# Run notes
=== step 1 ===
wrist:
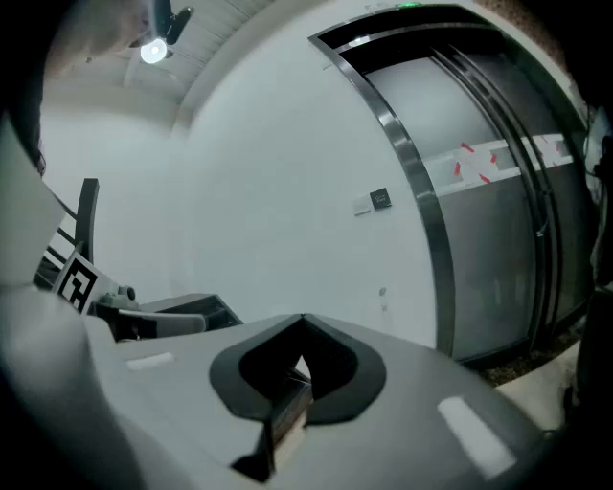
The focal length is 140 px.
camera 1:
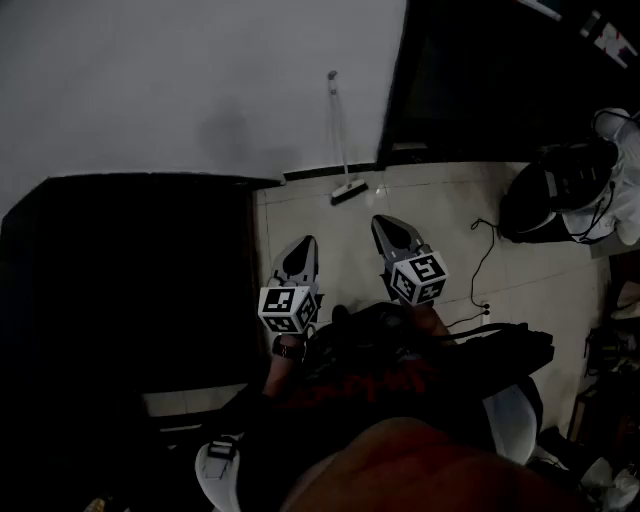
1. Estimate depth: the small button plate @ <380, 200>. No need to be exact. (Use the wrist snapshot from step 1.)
67 centimetres, roughly.
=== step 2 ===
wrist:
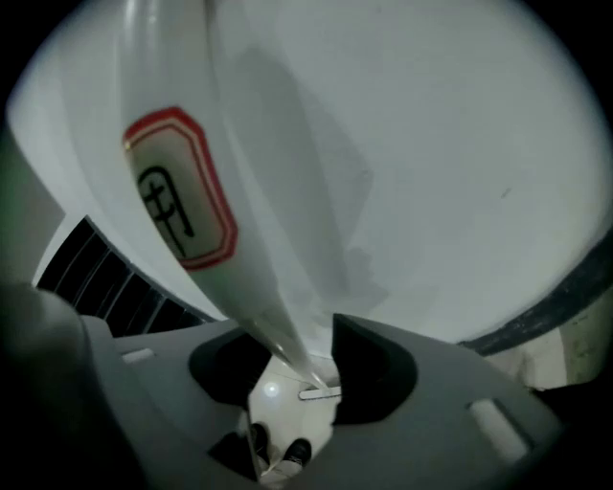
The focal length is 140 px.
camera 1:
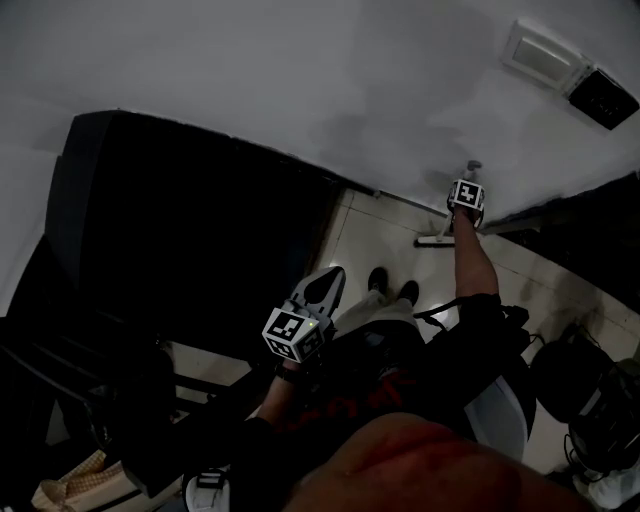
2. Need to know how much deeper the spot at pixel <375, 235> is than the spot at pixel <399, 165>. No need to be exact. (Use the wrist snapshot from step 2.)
About 2 centimetres further away.
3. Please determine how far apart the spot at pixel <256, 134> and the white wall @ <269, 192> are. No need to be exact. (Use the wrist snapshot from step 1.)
My estimate is 60 centimetres.
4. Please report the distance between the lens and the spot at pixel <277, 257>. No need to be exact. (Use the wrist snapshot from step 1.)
The camera is 100 centimetres from the spot at pixel <277, 257>.
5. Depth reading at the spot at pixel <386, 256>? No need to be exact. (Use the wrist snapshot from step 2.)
Its depth is about 8 centimetres.
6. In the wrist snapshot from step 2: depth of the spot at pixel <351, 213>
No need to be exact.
The camera is 7 centimetres from the spot at pixel <351, 213>.
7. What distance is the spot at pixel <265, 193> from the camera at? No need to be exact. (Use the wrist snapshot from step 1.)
About 102 centimetres.
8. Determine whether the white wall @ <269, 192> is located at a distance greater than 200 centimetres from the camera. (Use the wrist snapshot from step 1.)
No
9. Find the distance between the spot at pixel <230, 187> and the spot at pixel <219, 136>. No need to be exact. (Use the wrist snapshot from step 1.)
roughly 80 centimetres
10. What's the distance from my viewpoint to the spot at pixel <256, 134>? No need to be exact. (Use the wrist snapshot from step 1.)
Roughly 104 centimetres from the viewpoint.
